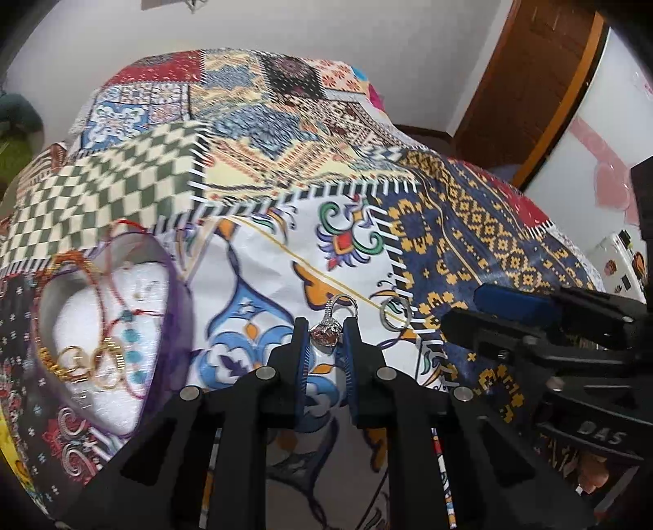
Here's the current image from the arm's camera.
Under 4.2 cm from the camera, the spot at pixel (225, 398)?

No.

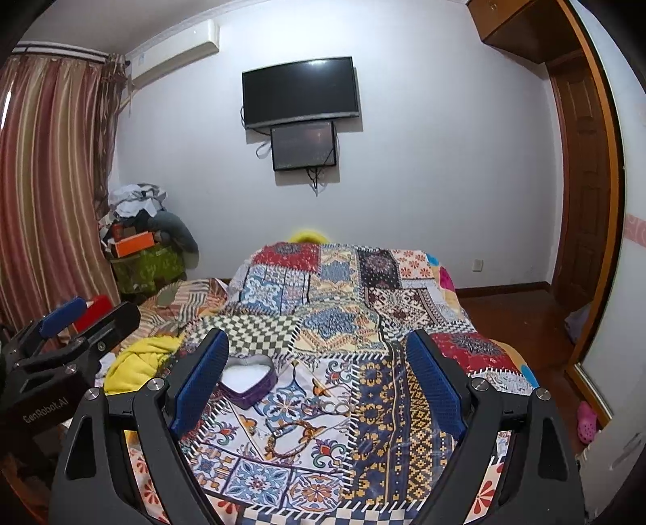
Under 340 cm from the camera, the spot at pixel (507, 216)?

Yes.

